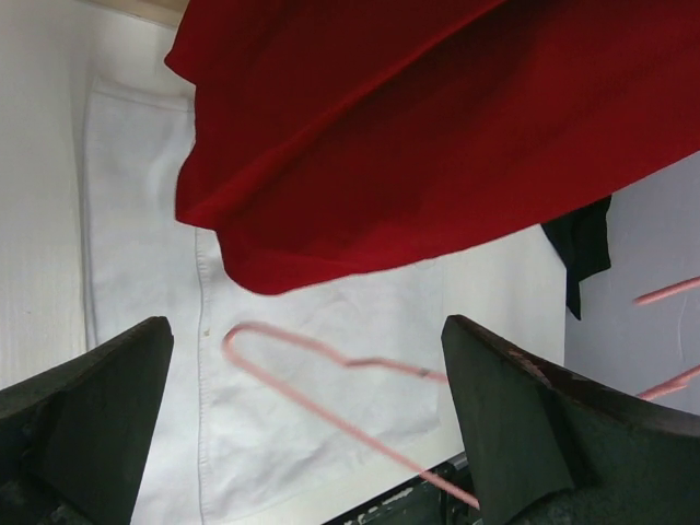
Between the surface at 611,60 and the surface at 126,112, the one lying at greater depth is the surface at 126,112.
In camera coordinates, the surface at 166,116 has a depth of 303 millimetres.
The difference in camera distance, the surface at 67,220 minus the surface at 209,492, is -68 millimetres.
